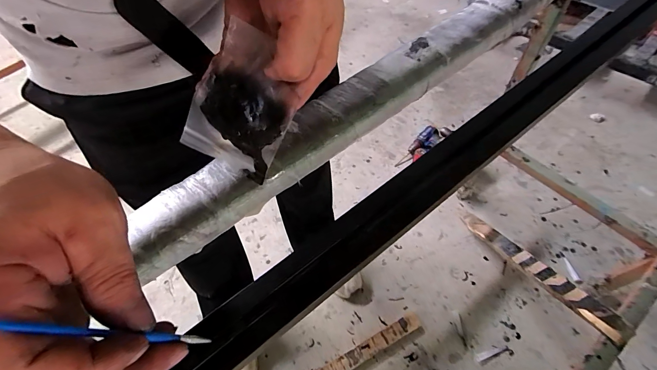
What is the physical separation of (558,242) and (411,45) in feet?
3.19

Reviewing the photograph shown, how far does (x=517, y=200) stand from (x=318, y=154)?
3.508 ft

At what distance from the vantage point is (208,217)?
0.987ft

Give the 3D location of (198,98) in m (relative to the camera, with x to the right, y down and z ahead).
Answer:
(-0.093, -0.062, 0.230)

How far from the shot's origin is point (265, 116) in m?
0.23

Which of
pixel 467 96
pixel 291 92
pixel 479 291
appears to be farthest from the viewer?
pixel 467 96

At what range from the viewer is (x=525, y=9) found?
0.46 m

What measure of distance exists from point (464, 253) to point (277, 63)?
39.56 inches

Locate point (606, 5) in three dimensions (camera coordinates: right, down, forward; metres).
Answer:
(1.264, -0.816, 1.453)

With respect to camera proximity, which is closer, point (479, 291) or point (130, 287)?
point (130, 287)

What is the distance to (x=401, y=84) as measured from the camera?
38.3 centimetres

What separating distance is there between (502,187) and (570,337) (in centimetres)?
52.2

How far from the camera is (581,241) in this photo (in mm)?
1063

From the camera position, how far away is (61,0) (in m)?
0.27

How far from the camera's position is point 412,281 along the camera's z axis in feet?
3.29

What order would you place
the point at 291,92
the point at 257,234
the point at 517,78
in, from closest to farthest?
the point at 291,92 → the point at 517,78 → the point at 257,234

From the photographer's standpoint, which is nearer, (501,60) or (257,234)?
(257,234)

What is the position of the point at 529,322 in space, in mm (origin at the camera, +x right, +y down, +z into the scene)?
(574, 391, 912)

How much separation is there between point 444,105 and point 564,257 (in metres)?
0.78

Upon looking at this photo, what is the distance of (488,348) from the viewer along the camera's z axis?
88.3 cm

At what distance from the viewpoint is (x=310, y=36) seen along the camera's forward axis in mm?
202

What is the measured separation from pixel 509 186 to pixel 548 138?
34.4 cm

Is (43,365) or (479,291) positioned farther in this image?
(479,291)
